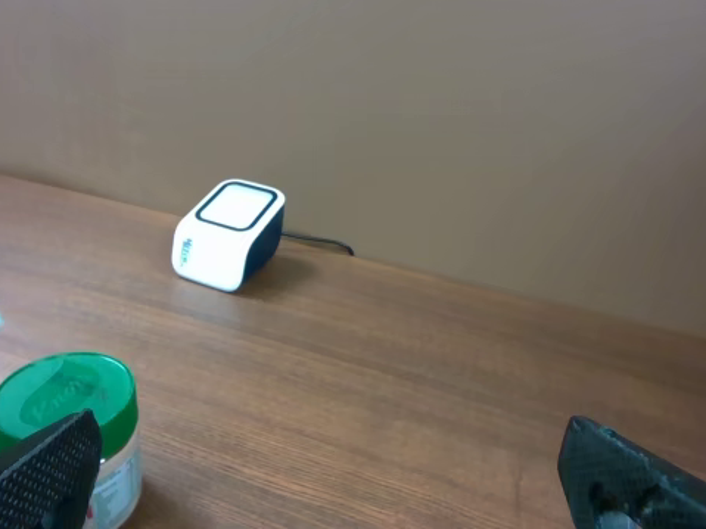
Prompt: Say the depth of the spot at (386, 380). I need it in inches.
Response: approximately 16.7 in

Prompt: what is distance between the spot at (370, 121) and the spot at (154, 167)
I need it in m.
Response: approximately 0.322 m

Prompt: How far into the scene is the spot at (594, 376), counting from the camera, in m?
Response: approximately 0.484 m

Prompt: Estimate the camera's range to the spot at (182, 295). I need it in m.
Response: approximately 0.494 m

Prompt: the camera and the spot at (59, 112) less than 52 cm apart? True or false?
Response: false

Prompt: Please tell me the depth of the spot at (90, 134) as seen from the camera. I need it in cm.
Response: approximately 67.2 cm

